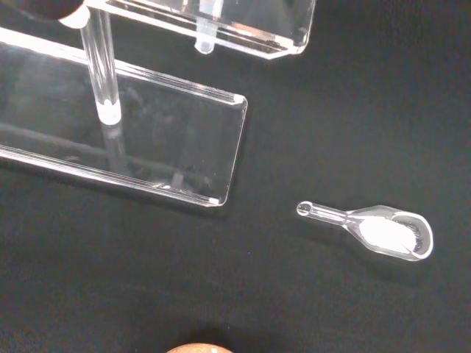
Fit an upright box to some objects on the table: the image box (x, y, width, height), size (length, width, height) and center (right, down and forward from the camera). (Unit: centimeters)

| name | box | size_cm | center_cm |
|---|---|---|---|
| clear plastic scoop | [297, 202, 136, 59] | [10.3, 3.3, 1.8] | [10.0, 3.9, 34.5] |

